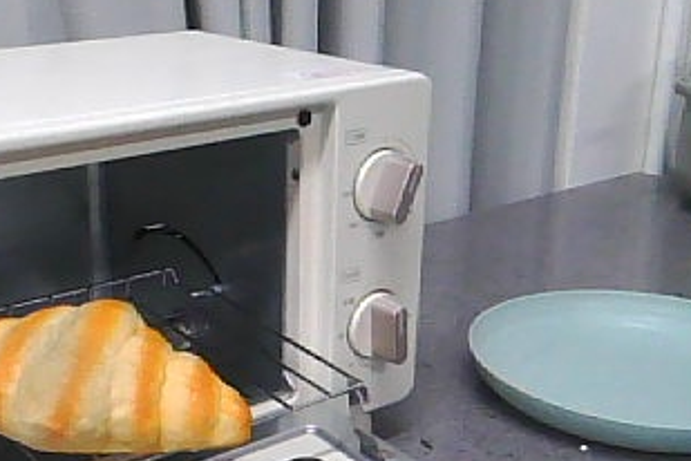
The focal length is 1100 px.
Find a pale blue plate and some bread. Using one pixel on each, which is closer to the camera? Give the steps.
Pale blue plate: at (647, 372), depth ≈ 67.4 cm
Bread: at (59, 379), depth ≈ 43.7 cm
Comparison: 43.7 < 67.4
Closer to the camera: bread
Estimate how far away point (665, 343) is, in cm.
71.0
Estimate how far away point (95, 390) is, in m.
0.43
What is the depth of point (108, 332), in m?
0.45
